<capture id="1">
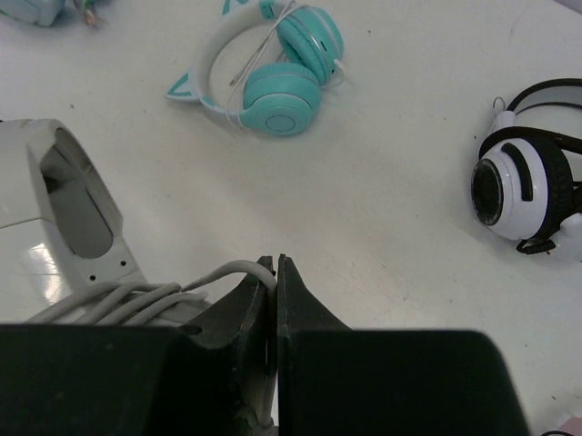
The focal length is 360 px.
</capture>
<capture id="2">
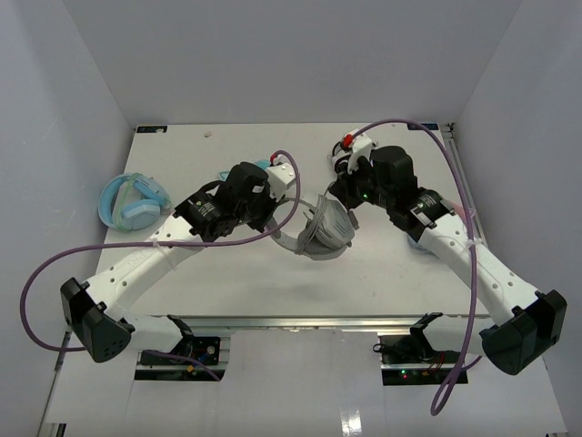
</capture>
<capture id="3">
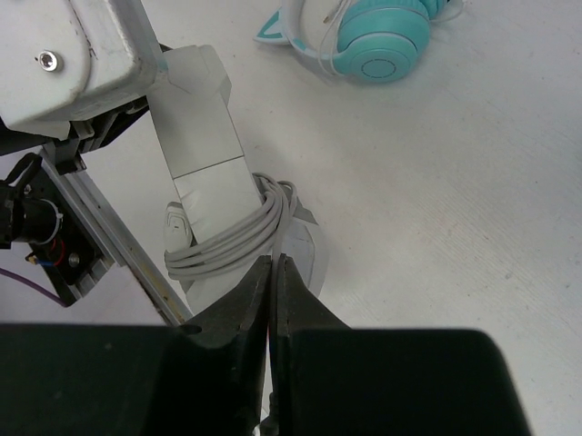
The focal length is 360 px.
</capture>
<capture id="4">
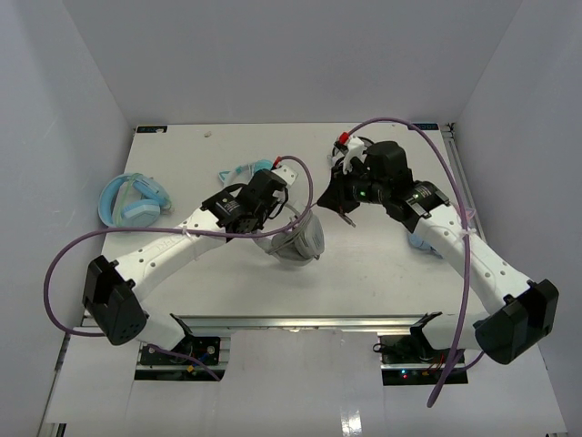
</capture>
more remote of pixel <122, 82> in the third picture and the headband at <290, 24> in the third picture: headband at <290, 24> in the third picture
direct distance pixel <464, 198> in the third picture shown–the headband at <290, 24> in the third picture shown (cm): 26.7
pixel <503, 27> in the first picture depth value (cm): 44.0
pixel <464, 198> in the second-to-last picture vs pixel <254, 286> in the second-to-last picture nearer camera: pixel <254, 286> in the second-to-last picture
